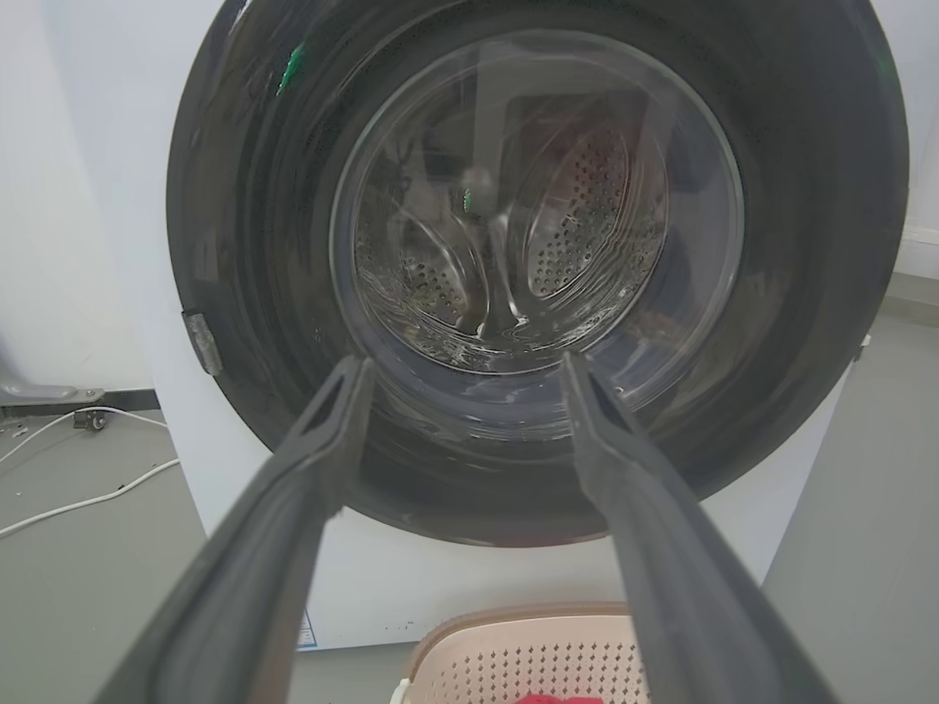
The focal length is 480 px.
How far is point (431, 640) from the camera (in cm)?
44.0
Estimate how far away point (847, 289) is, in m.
0.34
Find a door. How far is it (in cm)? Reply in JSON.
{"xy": [264, 195], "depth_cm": 31.0}
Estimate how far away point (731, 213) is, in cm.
34.8
